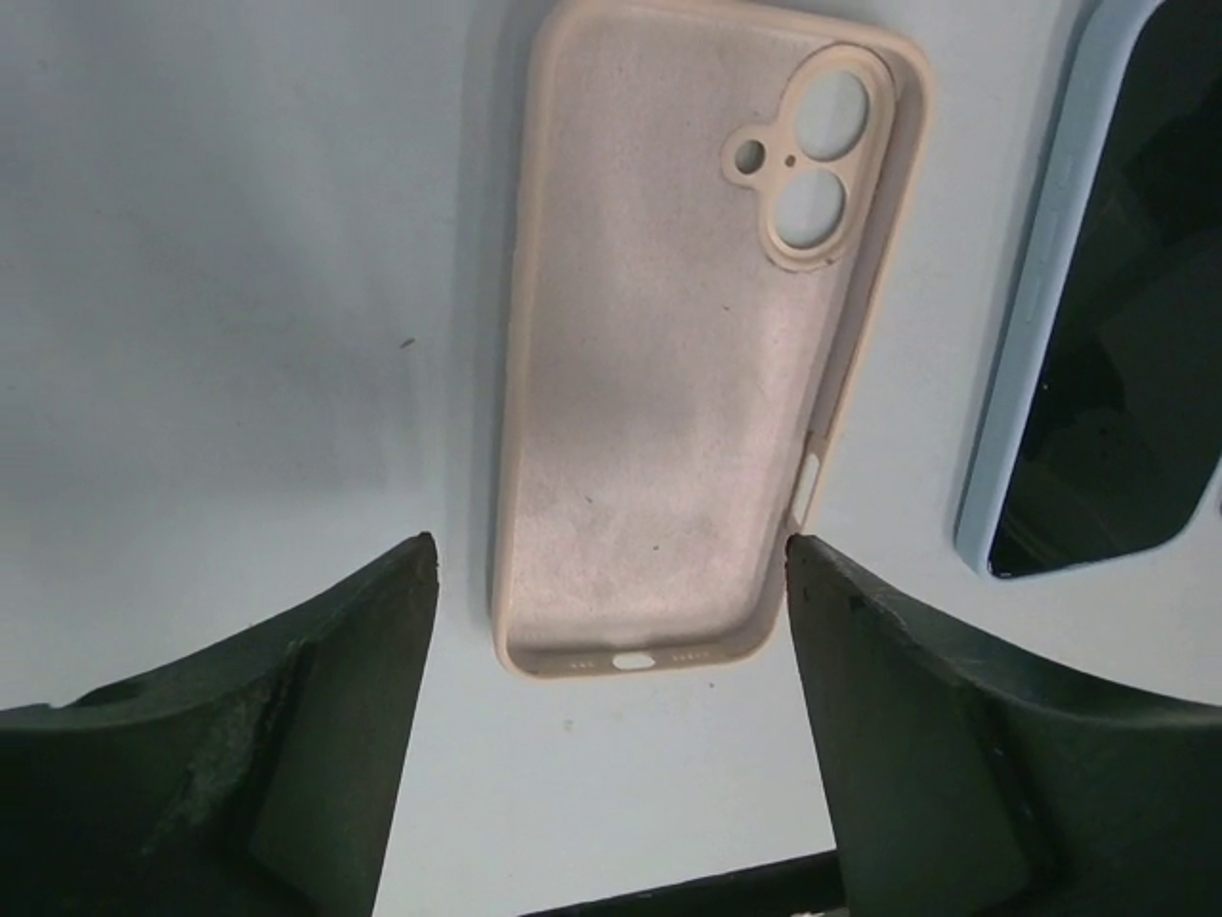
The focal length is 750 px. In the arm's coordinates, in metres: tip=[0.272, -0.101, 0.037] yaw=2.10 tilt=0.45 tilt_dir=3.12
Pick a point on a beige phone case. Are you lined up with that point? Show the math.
Beige phone case: at (684, 342)
Going straight down, the gripper lands at: (578, 481)
Error right in the picture: about 0.025 m
Error up in the picture: about 0.032 m
Picture right, in the arm's axes = (cos(yaw), sin(yaw)) = (cos(2.10), sin(2.10)) = (-0.505, 0.863)
Picture up, in the arm's axes = (-sin(yaw), cos(yaw)) = (-0.863, -0.505)
Move = error right * picture right + error up * picture up = 0.025 * (-0.505, 0.863) + 0.032 * (-0.863, -0.505) = (-0.040, 0.005) m
Goal = tip + move = (0.272, -0.101) + (-0.040, 0.005) = (0.232, -0.096) m
Distance to move = sqrt((-0.040)^2 + 0.005^2) = 0.040 m
Lined up (within 0.02 m)? 0.040 >= 0.02, so no
